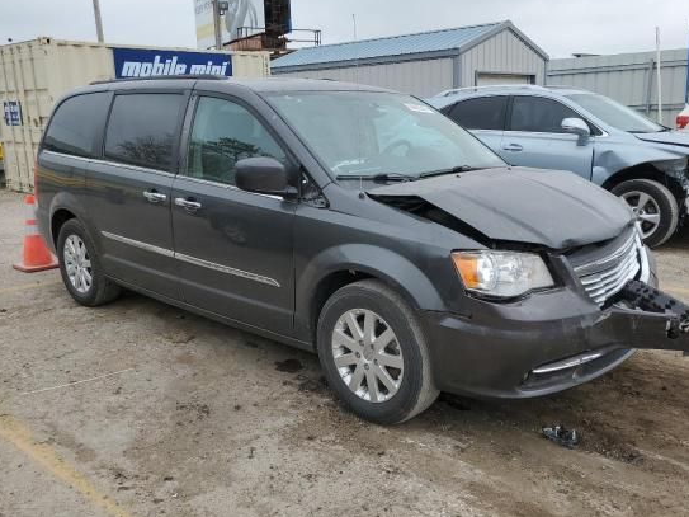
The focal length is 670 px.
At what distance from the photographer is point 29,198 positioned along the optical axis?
6445 mm

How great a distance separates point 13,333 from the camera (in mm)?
5061

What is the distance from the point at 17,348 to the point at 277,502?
9.02 feet

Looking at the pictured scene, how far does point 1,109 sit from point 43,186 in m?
9.31

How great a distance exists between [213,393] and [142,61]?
1054 centimetres

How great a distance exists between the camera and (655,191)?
23.4ft

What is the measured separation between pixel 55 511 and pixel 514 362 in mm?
2071

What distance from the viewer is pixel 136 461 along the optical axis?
10.6ft

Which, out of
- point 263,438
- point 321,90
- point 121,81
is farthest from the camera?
point 121,81

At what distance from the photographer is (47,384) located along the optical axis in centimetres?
413

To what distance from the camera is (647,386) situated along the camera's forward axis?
388 centimetres

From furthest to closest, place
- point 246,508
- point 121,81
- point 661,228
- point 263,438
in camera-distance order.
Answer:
point 661,228, point 121,81, point 263,438, point 246,508

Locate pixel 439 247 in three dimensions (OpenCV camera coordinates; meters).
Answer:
(0.44, -0.05, 3.08)

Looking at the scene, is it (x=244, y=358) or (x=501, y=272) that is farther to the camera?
(x=244, y=358)

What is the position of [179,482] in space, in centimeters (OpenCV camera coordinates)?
(-74, 101, 306)

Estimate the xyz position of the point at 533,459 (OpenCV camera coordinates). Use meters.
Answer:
(0.89, 0.95, 3.17)

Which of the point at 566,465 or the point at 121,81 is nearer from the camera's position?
the point at 566,465

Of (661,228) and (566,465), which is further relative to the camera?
(661,228)

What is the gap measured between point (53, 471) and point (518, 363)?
7.21 feet

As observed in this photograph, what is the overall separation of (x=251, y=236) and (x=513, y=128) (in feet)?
17.0

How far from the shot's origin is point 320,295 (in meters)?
3.63

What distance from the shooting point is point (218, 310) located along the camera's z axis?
4.23m

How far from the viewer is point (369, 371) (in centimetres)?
342
